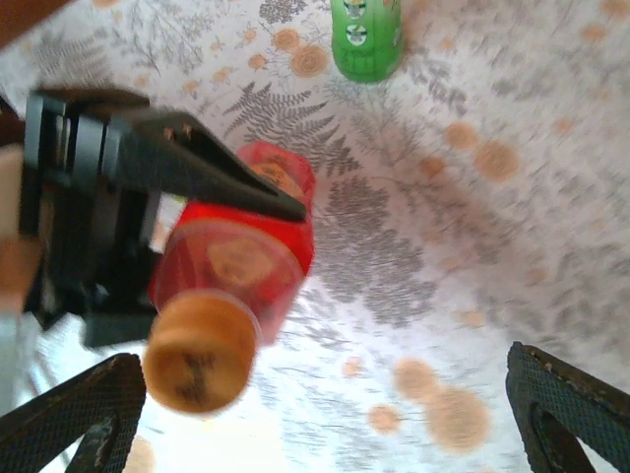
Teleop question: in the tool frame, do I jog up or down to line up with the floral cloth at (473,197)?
For pointing at the floral cloth at (473,197), the required vertical shift in the end effector's frame is down.

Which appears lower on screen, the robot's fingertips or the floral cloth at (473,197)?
In the shot, the robot's fingertips appear lower than the floral cloth at (473,197).

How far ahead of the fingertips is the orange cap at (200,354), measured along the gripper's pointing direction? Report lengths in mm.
Approximately 6 millimetres.

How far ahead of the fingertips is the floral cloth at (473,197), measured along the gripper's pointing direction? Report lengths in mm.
Approximately 246 millimetres.

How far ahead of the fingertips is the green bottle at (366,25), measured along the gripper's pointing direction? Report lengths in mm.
Approximately 290 millimetres.

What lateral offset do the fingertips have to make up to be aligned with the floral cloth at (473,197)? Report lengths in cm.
13.6 centimetres right, roughly.

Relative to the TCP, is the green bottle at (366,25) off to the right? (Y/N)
Y

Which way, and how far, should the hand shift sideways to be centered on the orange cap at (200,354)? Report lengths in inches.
Roughly 1.3 inches left for the orange cap at (200,354).

